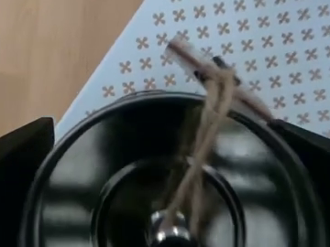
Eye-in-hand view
(1) Robot, is the dark candle tin @ (173, 165) under 1.3 cm from your finger tips? Write 1 for yes and 0 for no.
Solution: 0
